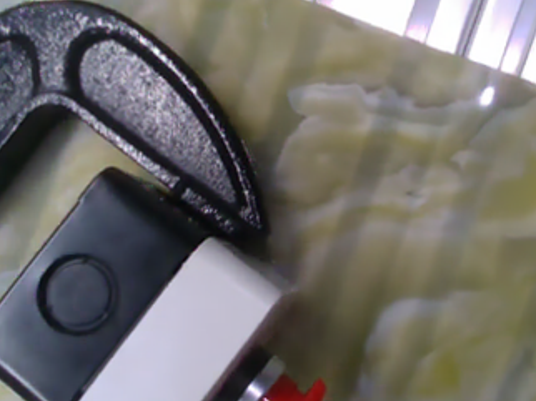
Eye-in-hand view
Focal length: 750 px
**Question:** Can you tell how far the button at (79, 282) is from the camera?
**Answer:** It's about 226 millimetres away.

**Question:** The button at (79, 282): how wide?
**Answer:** Close to 22 millimetres.

